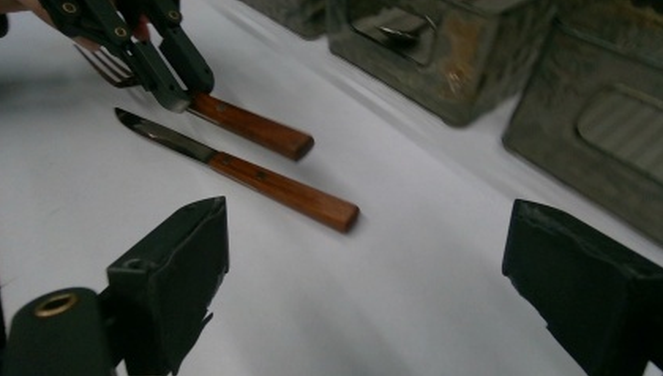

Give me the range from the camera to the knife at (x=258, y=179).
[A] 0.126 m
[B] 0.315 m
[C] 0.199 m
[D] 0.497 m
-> C
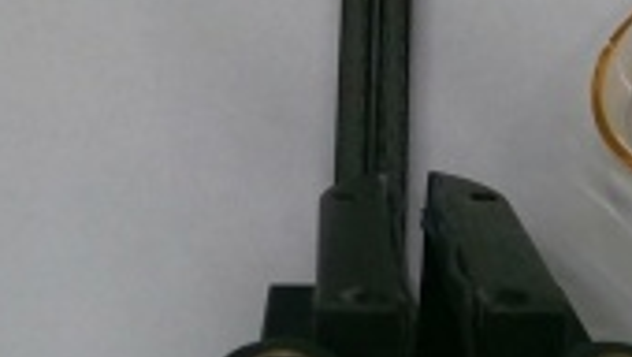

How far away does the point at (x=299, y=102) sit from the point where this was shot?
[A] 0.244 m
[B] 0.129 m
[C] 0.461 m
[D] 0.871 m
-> B
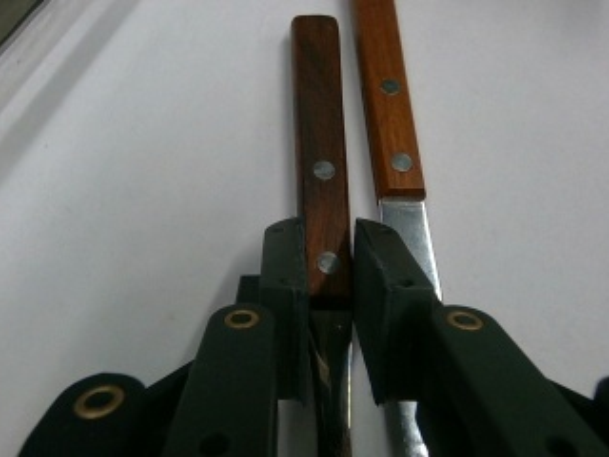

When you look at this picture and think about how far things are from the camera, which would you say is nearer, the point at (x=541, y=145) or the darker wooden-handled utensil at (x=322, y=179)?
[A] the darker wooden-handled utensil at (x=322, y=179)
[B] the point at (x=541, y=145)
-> A
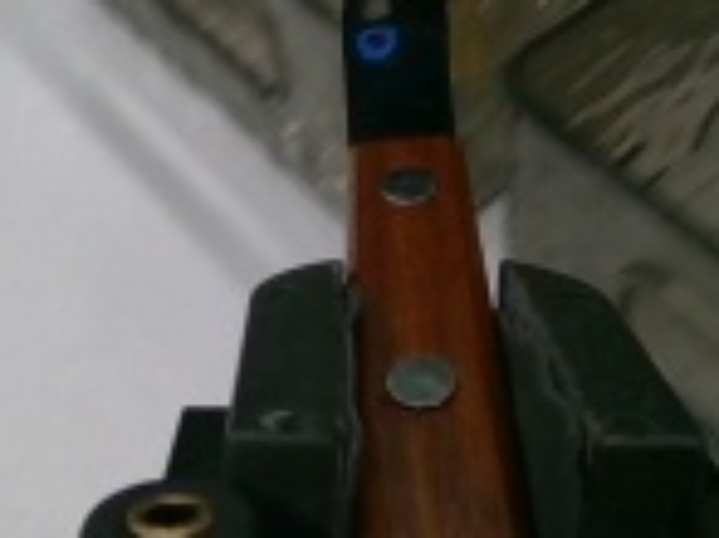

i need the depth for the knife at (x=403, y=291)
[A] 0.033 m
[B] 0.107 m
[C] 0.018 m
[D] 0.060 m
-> B
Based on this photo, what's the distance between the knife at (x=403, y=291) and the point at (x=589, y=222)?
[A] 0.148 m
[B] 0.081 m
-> B
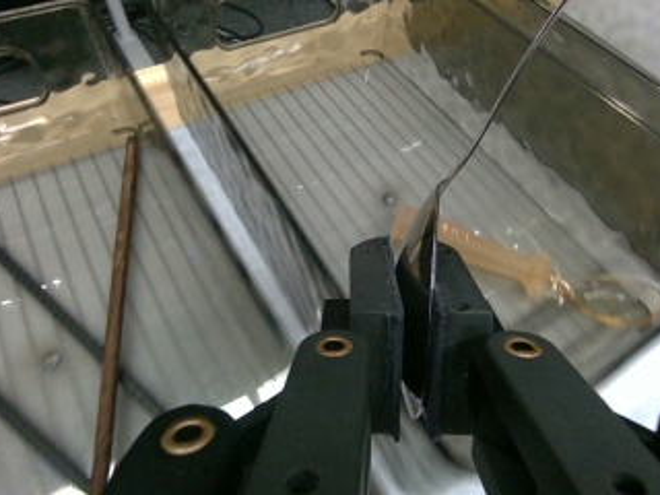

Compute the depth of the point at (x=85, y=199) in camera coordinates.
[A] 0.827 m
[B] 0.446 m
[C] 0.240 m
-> C
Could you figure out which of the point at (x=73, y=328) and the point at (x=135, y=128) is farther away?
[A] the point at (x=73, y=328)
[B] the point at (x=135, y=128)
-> B
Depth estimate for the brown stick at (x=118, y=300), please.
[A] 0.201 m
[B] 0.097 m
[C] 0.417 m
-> A
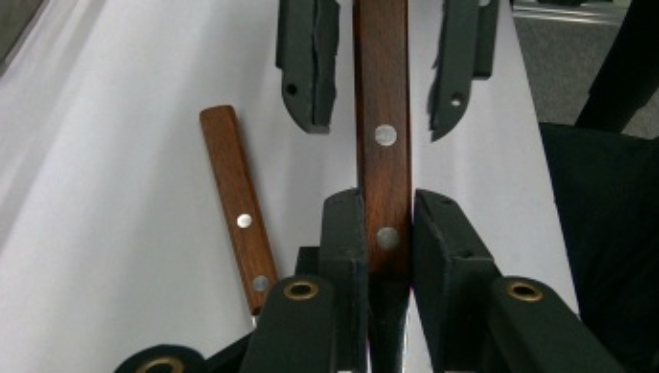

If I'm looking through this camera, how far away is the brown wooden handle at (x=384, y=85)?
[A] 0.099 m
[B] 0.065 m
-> A
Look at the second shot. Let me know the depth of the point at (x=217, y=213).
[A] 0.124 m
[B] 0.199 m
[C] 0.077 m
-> A
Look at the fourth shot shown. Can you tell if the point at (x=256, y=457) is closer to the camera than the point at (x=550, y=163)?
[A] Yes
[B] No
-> A
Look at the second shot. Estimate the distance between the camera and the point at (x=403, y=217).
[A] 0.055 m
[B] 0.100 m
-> B
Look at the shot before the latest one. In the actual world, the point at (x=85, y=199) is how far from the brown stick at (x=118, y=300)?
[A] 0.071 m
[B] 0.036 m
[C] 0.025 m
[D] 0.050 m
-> A
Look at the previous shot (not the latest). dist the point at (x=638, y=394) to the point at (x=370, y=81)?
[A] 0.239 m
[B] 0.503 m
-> A
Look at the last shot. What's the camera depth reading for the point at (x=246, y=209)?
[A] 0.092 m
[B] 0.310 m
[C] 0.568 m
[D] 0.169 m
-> D
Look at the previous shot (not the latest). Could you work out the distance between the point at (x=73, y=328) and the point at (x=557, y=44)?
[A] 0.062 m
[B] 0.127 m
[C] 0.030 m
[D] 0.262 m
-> D
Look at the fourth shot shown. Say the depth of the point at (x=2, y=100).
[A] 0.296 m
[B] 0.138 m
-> A
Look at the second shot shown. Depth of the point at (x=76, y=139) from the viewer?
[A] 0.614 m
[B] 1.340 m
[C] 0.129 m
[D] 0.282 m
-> C
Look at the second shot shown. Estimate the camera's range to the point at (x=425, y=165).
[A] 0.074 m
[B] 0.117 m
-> B
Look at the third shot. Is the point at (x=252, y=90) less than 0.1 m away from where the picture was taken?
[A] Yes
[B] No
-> B
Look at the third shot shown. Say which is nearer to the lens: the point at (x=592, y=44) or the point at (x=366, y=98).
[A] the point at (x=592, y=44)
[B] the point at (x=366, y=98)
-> B
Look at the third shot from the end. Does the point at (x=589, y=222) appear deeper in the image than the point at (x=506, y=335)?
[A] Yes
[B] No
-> A
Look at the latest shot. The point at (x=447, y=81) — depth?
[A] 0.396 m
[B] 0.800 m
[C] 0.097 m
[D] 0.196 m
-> C
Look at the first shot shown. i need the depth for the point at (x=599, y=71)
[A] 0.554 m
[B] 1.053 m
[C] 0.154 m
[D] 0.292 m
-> C
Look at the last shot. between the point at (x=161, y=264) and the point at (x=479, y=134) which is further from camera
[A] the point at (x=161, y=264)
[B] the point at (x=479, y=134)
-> B
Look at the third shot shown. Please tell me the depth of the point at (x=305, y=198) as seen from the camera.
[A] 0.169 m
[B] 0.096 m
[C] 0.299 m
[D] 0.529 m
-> B
